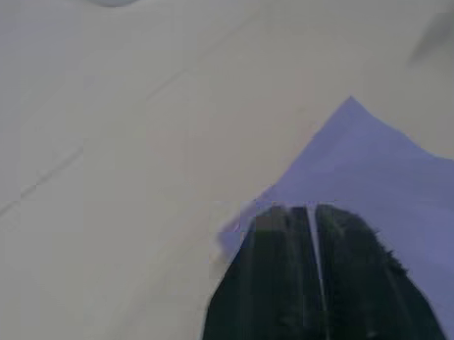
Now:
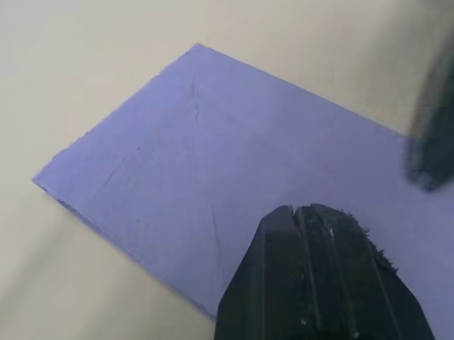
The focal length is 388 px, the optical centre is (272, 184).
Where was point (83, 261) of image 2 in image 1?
hidden
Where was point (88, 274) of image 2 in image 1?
hidden
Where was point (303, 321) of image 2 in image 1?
on the gripper
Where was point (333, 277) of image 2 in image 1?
on the gripper
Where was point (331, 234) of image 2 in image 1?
on the gripper
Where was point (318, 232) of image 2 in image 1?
on the gripper
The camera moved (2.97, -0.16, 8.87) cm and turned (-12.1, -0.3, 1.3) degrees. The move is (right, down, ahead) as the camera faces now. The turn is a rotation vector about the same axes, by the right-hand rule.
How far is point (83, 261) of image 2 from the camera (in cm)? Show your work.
Same point in image 1: hidden, so can't triangulate
Depth by eye ≈ 10.5 cm
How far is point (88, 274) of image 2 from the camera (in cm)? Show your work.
Same point in image 1: hidden, so can't triangulate
Depth by eye ≈ 10.3 cm
